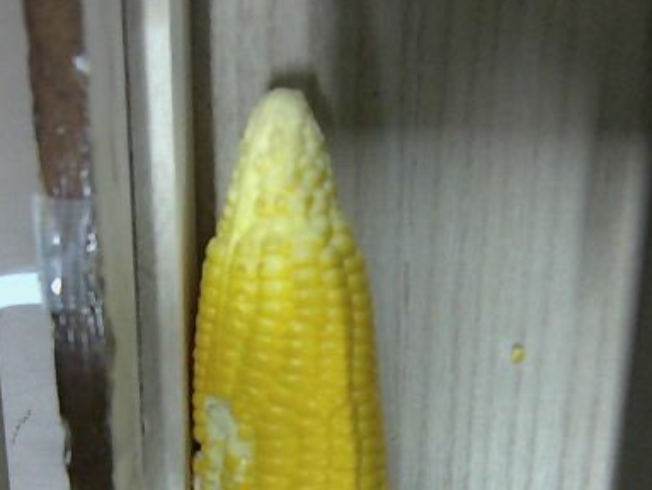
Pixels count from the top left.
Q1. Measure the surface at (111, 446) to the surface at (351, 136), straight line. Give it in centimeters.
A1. 10.9 centimeters.

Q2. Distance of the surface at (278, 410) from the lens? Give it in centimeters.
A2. 19.5 centimeters.

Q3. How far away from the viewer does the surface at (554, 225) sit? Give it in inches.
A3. 9.4 inches.

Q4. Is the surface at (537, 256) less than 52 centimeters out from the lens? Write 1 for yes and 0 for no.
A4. 1

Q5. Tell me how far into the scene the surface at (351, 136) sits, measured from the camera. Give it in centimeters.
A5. 23.1 centimeters.

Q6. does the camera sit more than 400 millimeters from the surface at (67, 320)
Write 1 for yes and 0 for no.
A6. 0

